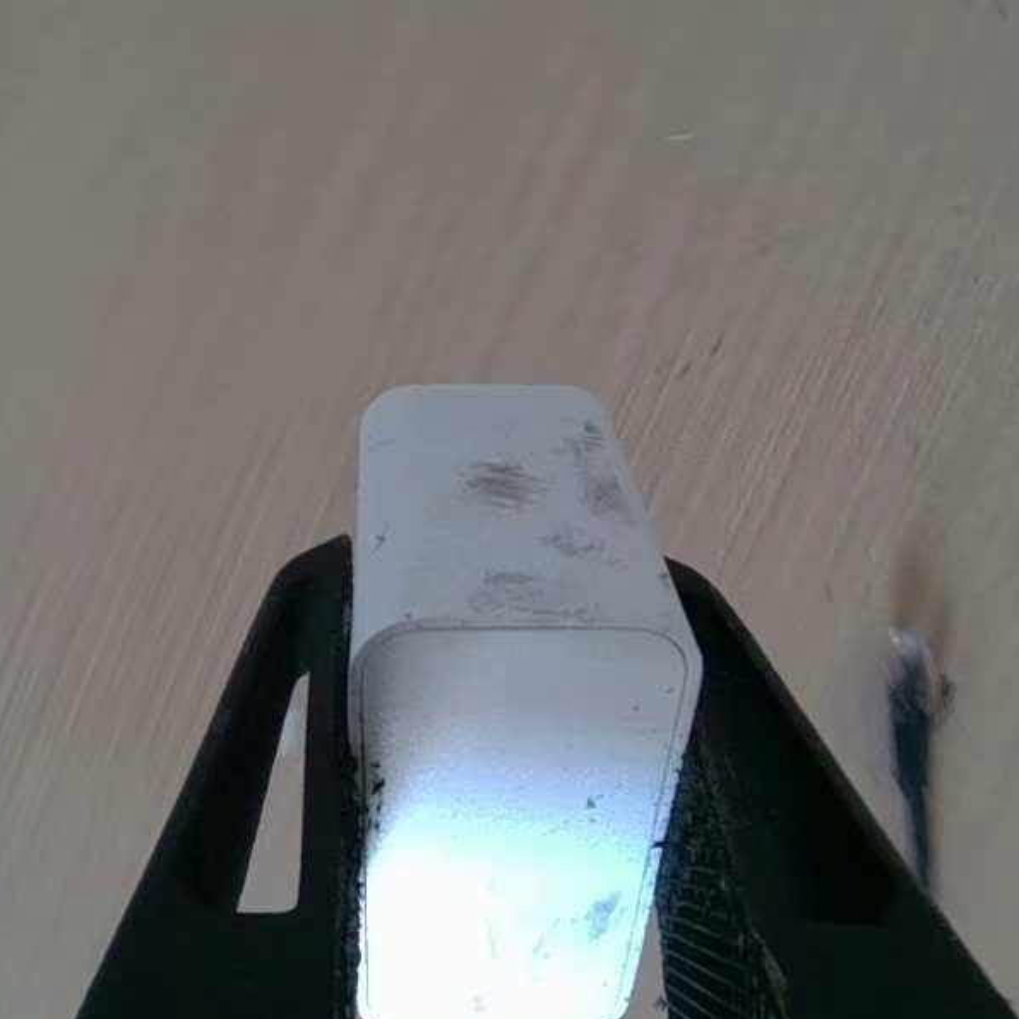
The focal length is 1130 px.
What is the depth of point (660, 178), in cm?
28.3
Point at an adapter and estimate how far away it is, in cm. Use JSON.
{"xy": [521, 738], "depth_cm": 9.6}
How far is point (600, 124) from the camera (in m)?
0.282
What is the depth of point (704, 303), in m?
0.286
